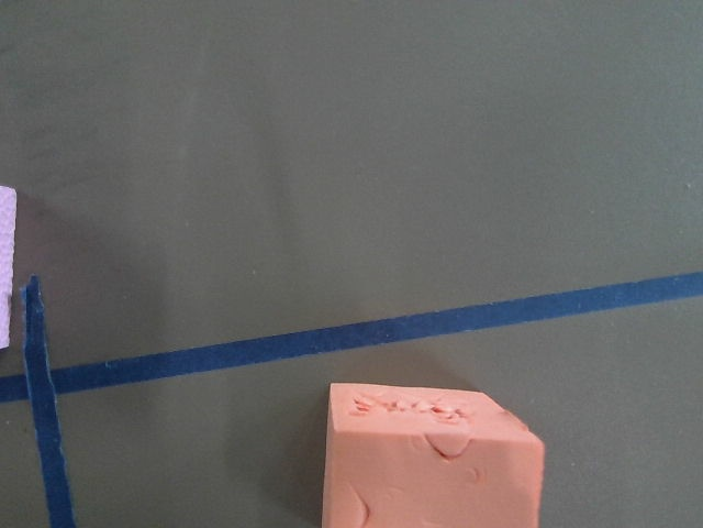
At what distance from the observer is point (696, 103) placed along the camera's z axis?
0.690 feet

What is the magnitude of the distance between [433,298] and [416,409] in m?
0.05

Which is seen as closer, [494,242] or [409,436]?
[409,436]

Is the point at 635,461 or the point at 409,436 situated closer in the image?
the point at 409,436

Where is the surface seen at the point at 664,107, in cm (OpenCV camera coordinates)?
(12.9, -6.5, 20.9)

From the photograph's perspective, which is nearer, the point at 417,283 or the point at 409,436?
the point at 409,436

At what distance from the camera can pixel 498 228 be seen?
20.5 centimetres

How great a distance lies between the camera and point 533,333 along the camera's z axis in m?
0.21

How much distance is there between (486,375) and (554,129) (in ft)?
0.34

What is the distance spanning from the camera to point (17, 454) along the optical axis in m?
0.19

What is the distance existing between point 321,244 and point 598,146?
0.392 ft

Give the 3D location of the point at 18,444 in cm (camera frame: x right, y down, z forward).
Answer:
(-12.7, 6.8, 19.4)

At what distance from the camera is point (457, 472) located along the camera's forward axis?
14.5cm

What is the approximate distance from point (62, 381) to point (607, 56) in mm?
252

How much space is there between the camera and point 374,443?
0.14m

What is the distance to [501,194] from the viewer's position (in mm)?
205

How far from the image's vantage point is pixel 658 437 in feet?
0.69

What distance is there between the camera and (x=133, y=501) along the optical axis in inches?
7.74

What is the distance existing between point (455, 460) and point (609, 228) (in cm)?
12.1

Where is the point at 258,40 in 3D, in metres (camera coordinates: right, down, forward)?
(-0.036, -0.088, 0.200)

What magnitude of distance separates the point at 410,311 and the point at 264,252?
6.2cm
